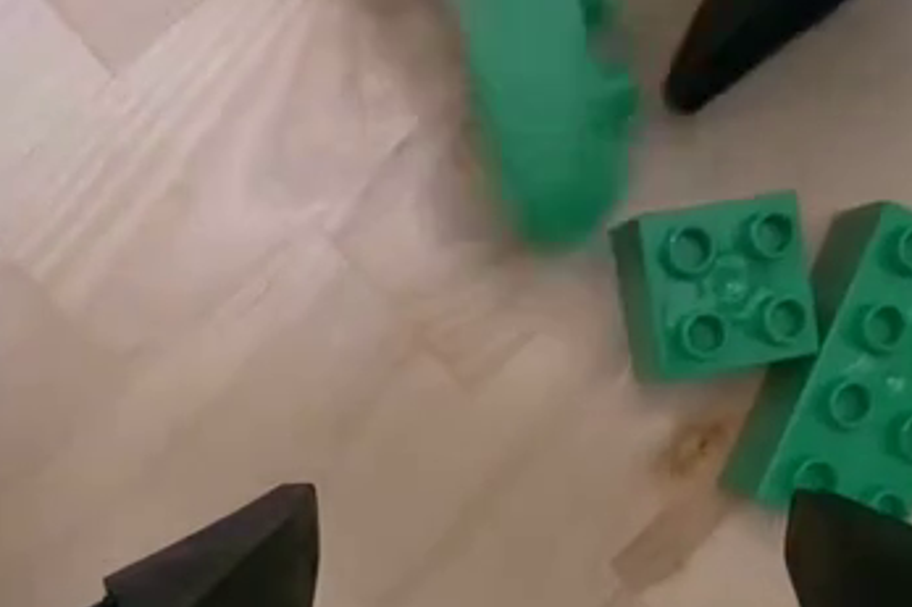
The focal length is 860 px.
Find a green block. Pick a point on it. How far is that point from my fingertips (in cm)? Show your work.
Where the fingertips would meet: at (545, 537), depth ≈ 11.0 cm
Green block: at (713, 277), depth ≈ 16.2 cm
Ahead = object depth - fingertip depth = 16.2 - 11.0 = 5.2 cm
Right of the fingertips ≈ 3.7 cm
Down from the fingertips ≈ -4.0 cm
Distance = √(ahead² + right² + down²) = √(5.2² + 3.7² + (-4.0)²) = 7.5 cm
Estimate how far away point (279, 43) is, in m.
0.168
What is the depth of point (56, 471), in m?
0.168
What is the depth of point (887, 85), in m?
0.181
